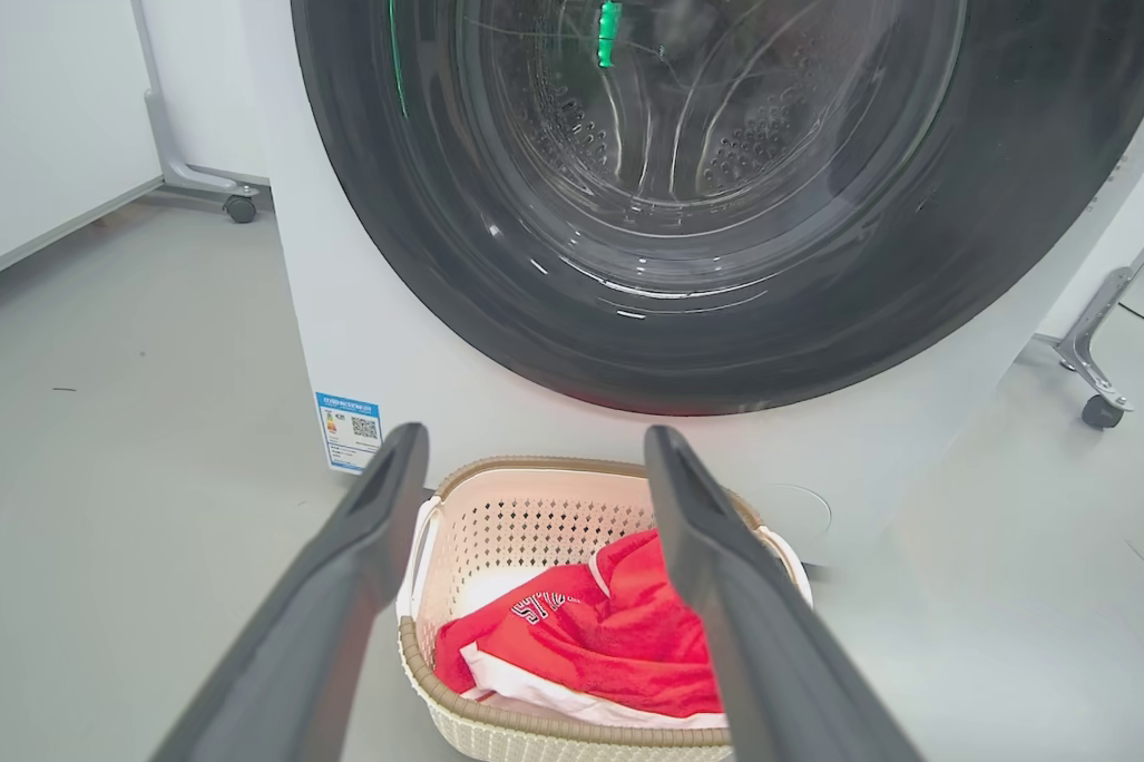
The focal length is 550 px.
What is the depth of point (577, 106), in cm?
34.6
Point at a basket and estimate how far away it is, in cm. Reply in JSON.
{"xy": [522, 506], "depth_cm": 44.7}
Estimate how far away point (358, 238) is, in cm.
37.3
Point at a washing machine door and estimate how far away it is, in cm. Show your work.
Location: (948, 237)
Edges: (342, 187), (1100, 187)
Size in pixels = 1100 - 342 = 758 px
Real size ~ 39.9 cm
Depth = focal length * real size / size in pixels = 550 * 39.9 / 758 = 29.0 cm
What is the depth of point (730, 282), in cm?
35.2
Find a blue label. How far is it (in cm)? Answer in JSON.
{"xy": [346, 430], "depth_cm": 50.2}
